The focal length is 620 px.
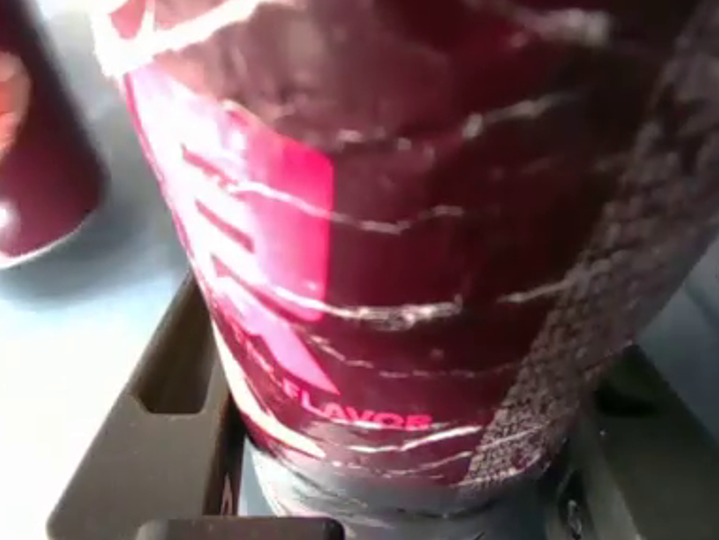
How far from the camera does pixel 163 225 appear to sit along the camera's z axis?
24.8 cm

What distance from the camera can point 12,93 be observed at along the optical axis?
6.37 inches

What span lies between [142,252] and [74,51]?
142mm

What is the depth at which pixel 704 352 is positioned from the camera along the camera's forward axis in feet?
0.664

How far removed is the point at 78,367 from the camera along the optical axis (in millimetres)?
215

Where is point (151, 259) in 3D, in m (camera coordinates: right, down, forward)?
(-0.082, -0.004, 0.239)

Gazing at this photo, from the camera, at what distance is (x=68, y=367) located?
215mm

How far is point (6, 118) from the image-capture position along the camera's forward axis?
163 mm

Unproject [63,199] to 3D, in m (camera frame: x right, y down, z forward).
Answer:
(-0.094, -0.022, 0.190)

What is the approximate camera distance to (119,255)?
0.240 m

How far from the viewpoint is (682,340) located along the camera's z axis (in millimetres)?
205

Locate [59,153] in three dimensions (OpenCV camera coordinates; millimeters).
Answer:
(-93, -36, 185)

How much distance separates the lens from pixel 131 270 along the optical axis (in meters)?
0.236
